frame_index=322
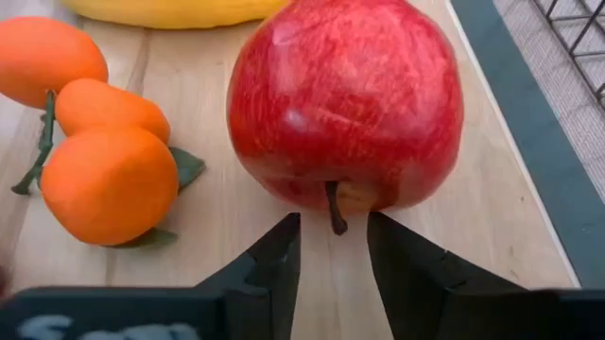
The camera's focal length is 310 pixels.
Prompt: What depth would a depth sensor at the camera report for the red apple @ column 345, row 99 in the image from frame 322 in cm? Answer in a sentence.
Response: It's about 8.0 cm away.

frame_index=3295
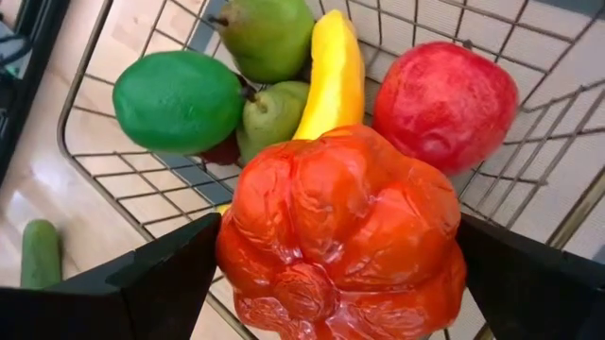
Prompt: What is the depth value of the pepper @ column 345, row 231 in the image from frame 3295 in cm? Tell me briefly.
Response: Somewhere near 7.9 cm.

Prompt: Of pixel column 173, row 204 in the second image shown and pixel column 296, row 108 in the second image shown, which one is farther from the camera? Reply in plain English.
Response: Pixel column 173, row 204 in the second image shown, I'd say.

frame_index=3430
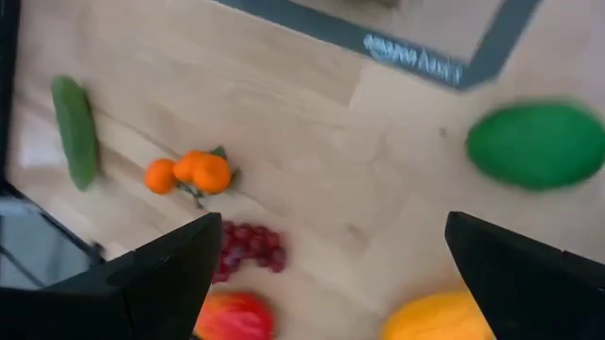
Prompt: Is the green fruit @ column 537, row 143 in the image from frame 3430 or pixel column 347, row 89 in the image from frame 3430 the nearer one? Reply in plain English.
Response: The green fruit @ column 537, row 143 in the image from frame 3430, I think.

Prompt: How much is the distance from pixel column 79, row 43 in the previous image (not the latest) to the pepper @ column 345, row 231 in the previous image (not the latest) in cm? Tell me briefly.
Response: approx 51.1 cm

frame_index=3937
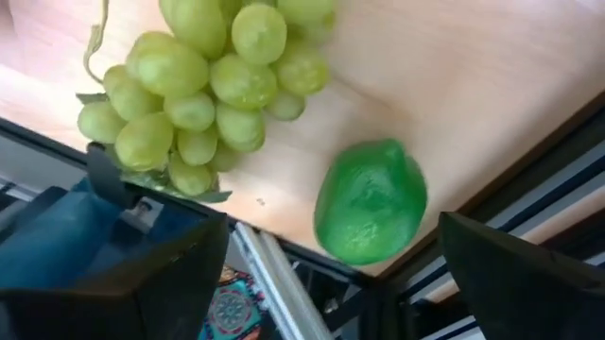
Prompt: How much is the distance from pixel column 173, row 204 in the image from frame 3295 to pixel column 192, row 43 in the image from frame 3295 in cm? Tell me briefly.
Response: 17.9 cm or so.

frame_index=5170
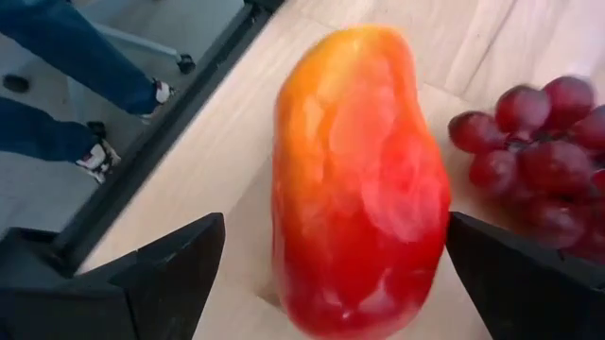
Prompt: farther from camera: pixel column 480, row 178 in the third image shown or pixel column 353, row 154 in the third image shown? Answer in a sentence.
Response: Pixel column 353, row 154 in the third image shown lies farther out.

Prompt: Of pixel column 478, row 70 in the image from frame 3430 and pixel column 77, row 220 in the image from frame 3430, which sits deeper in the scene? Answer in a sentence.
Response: That would be pixel column 77, row 220 in the image from frame 3430.

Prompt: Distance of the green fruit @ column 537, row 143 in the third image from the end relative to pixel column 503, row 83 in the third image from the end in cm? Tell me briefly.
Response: roughly 7.5 cm

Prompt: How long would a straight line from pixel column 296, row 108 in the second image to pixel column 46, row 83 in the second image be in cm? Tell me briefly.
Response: Straight line: 46.5 cm.

